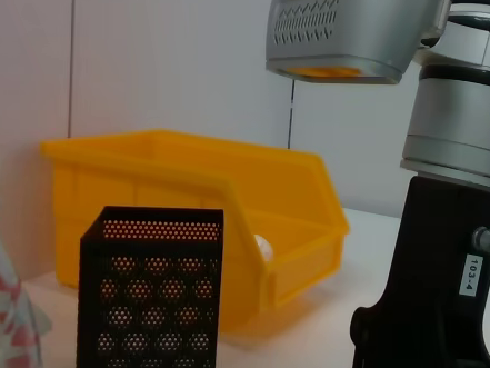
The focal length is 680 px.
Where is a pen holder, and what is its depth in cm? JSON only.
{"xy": [151, 260], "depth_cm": 35.4}
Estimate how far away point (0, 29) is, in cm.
53.5
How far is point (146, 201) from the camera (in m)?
0.518
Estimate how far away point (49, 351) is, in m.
0.461
